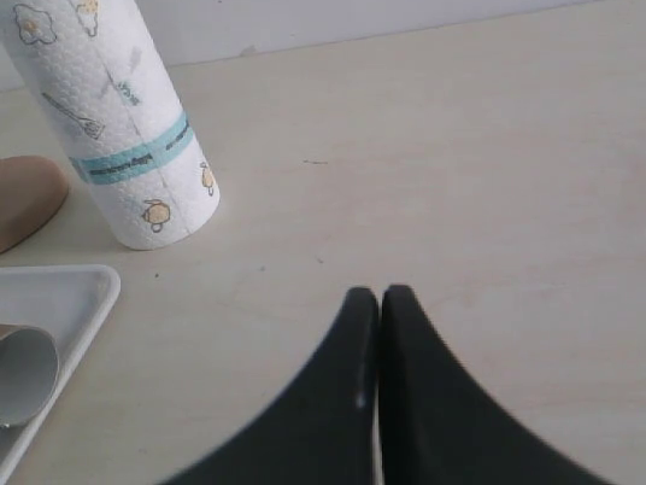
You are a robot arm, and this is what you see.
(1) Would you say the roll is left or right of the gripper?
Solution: Left.
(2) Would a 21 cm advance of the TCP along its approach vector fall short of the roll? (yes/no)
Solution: Yes
